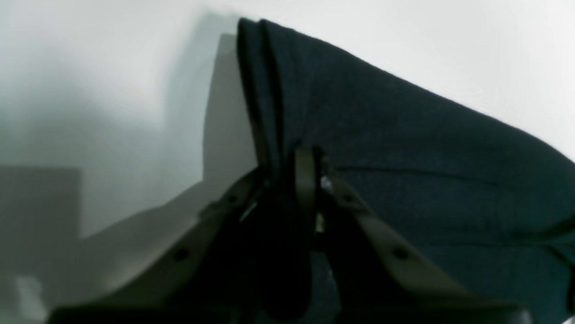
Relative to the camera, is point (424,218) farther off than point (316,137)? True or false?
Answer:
True.
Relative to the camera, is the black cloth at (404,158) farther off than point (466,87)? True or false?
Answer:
False.
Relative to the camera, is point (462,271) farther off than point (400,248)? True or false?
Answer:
True.
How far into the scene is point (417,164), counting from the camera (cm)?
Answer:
14.3 cm.
